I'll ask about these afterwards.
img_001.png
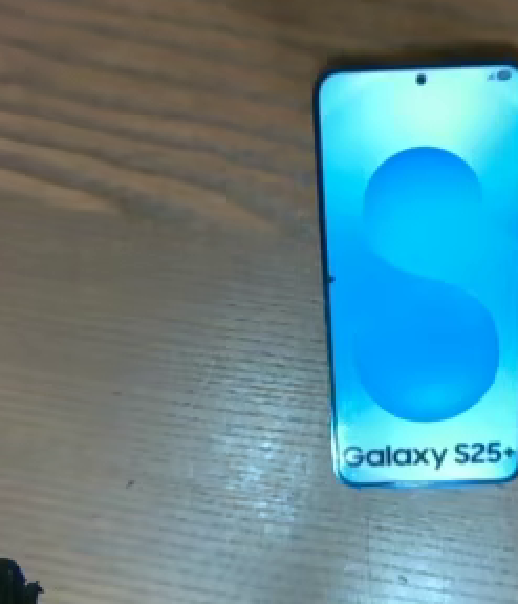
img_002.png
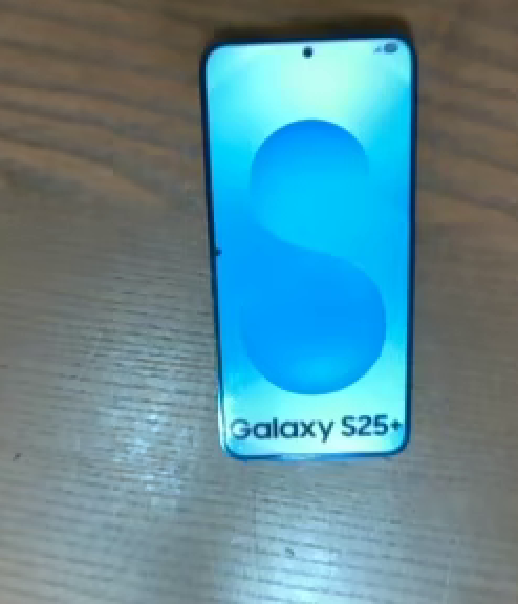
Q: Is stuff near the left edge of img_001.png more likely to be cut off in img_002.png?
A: Yes
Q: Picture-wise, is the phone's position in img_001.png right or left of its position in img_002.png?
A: Right
